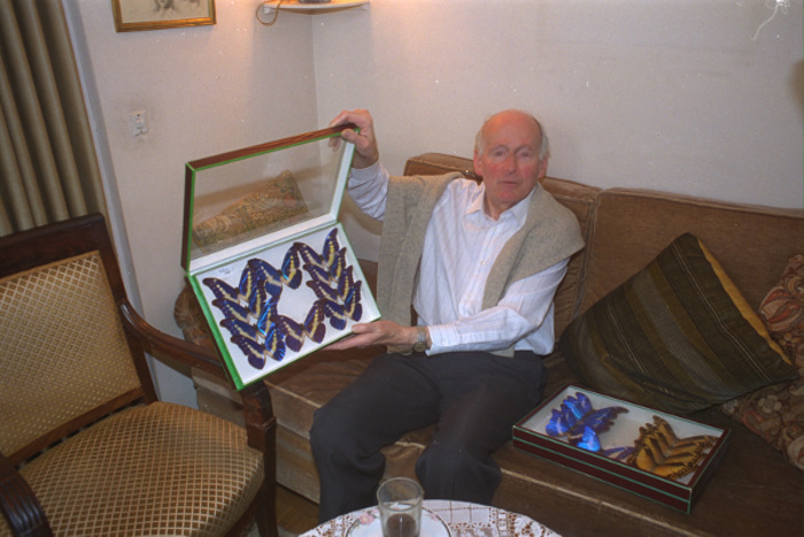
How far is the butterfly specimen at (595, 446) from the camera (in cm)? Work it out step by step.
Endpoints: (581, 435), (629, 456)
Real size ~ 12.3 cm
Size in the image = sqrt((629 - 581)**2 + (456 - 435)**2) = 52 px
Focal length ~ 650 px
Distance = focal length * real size / size in the image = 650 * 12.3 / 52 = 153.8 cm
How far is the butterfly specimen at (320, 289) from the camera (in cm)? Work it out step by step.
Endpoints: (307, 285), (336, 291)
Real size ~ 7.3 cm
Size in the image = sqrt((336 - 307)**2 + (291 - 285)**2) = 30 px
Distance = focal length * real size / size in the image = 650 * 7.3 / 30 = 158.2 cm
